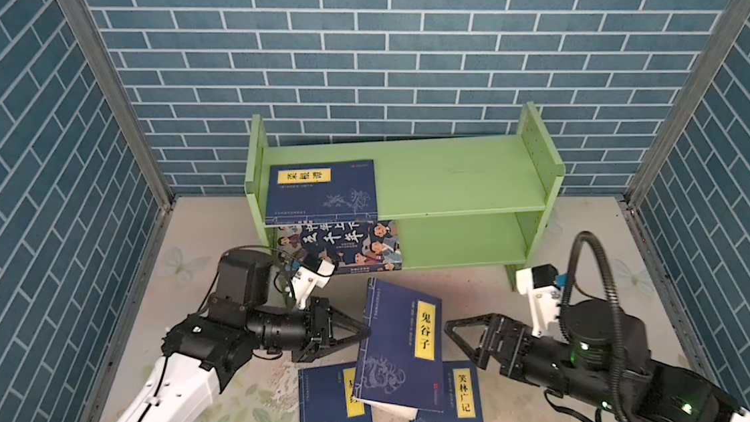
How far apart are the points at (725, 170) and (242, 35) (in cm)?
97.4
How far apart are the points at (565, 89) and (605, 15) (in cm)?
16.0
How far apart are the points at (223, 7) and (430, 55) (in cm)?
40.3
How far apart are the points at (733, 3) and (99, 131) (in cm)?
124.8
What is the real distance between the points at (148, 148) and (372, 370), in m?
0.820
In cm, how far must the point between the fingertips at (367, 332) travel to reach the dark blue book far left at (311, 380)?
27.1
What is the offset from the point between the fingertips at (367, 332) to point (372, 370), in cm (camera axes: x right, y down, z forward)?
0.8, 5.0, -2.2
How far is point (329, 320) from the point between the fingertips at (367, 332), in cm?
6.9
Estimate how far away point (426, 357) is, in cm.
73.7
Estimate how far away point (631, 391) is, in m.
0.468
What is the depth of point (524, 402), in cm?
90.5
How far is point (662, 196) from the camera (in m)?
1.184
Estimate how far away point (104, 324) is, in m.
1.018
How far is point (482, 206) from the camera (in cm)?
83.9
